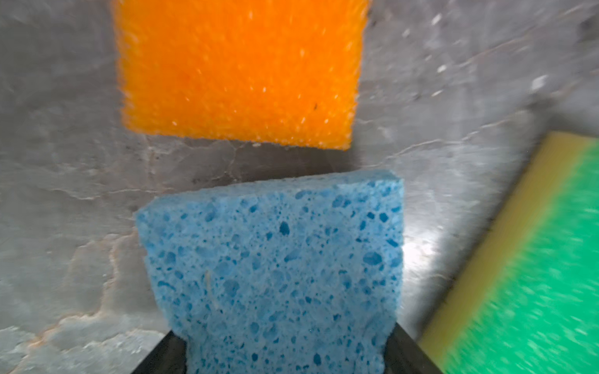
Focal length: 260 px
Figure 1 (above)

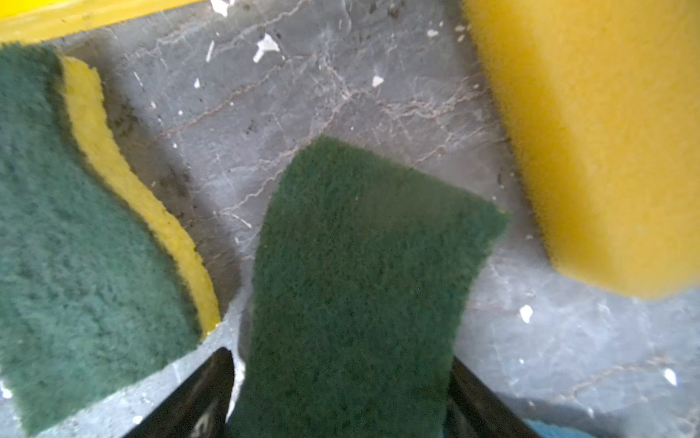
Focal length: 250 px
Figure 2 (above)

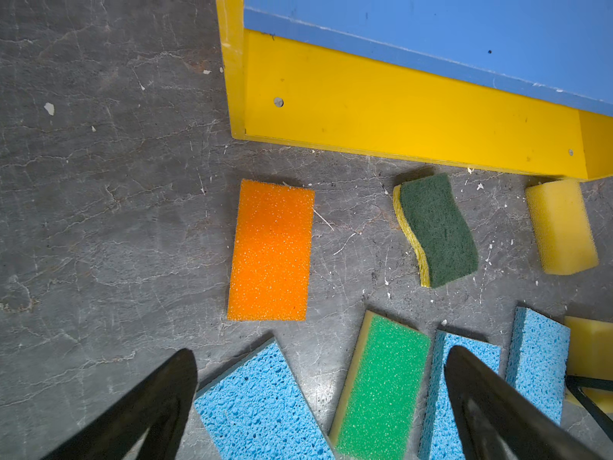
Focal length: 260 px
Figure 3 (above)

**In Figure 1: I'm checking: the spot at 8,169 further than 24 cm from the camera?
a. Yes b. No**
b

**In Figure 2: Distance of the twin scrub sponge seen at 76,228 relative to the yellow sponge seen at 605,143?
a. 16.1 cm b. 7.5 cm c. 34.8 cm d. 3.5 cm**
a

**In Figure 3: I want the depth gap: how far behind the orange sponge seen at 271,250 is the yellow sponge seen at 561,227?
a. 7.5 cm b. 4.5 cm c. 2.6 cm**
a

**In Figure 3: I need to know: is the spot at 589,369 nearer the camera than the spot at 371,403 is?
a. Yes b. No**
b

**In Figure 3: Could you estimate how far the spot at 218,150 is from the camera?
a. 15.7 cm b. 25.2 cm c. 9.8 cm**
b

